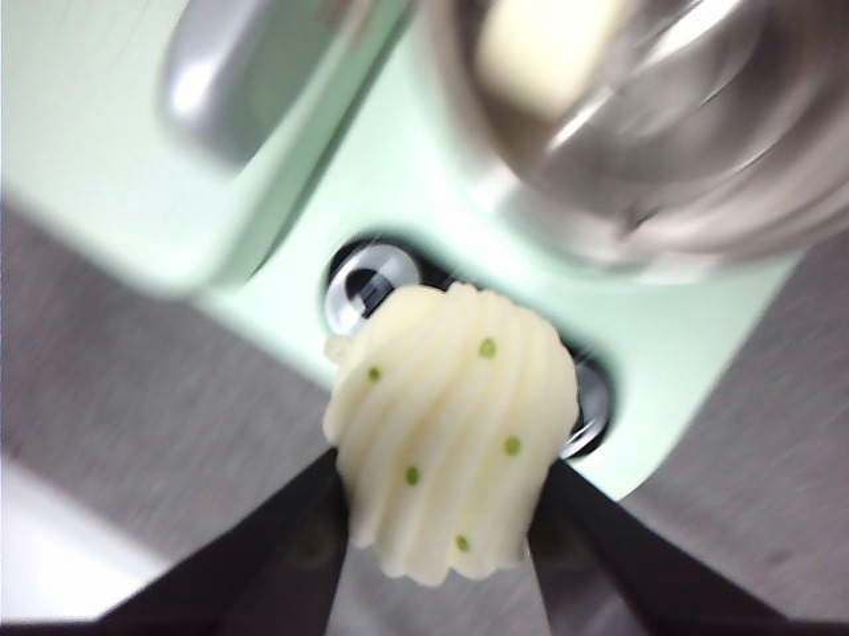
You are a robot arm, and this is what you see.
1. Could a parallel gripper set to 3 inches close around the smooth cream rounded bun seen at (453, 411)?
Yes.
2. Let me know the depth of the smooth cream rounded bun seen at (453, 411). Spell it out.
Four inches.
